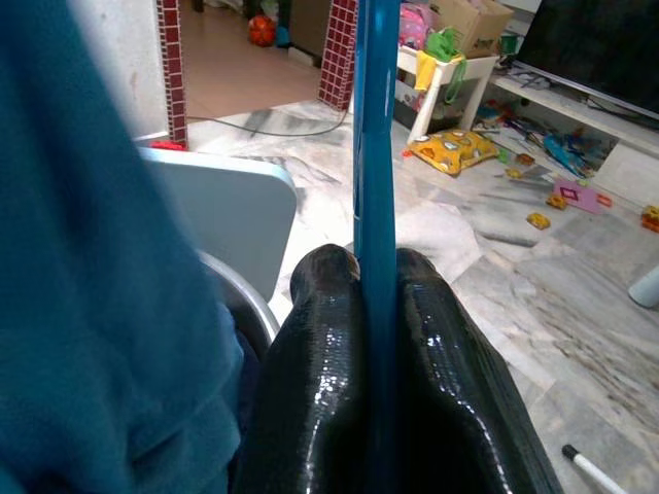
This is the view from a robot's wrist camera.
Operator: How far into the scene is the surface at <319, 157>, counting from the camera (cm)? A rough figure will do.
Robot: 155 cm
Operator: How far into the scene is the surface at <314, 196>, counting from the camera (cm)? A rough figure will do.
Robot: 137 cm
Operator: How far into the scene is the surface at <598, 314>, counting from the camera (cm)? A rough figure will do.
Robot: 116 cm
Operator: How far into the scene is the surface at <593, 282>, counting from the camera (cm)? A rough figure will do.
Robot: 125 cm
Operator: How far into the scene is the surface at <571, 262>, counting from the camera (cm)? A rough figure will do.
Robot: 131 cm
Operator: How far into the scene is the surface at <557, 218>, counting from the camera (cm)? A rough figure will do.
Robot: 148 cm
